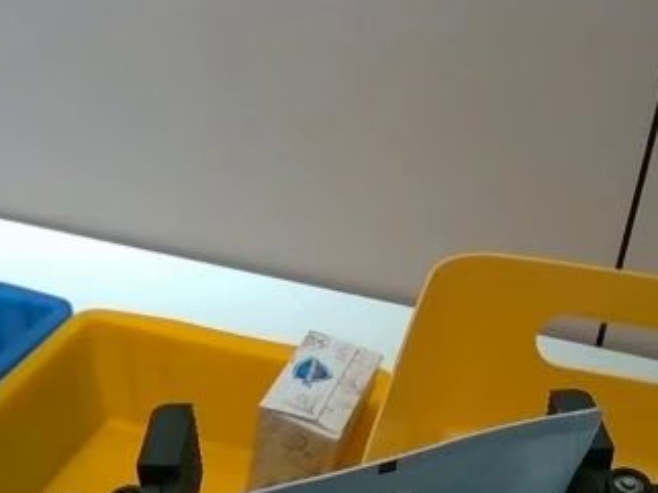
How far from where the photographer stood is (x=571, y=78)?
49.0 cm

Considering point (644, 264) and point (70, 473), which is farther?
point (644, 264)

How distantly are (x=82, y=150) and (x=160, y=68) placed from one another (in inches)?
4.12

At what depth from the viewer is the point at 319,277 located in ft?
2.02

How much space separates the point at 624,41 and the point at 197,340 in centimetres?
29.4

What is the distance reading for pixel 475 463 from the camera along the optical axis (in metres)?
0.15

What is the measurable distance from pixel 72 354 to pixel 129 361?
1.34 inches

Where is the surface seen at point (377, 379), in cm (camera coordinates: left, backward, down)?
(-2.2, -35.7, 6.0)

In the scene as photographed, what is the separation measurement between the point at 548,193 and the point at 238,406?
24.5 cm

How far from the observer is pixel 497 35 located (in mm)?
495

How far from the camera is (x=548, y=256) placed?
0.54m

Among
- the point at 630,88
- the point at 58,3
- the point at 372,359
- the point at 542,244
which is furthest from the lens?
the point at 58,3

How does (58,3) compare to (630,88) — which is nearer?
(630,88)

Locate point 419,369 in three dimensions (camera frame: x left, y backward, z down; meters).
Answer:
(-0.043, -0.376, 0.058)

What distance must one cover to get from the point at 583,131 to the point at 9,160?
17.82 inches

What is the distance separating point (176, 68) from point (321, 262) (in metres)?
0.17

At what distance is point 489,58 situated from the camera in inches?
19.80

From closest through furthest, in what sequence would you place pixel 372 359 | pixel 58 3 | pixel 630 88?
pixel 372 359, pixel 630 88, pixel 58 3

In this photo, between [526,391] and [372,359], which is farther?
[526,391]

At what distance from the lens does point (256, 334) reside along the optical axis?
22.43 inches

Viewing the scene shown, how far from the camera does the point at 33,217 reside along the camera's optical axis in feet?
2.27

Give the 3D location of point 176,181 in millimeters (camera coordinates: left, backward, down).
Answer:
(116, -624, -49)

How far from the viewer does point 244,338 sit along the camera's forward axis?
16.41 inches
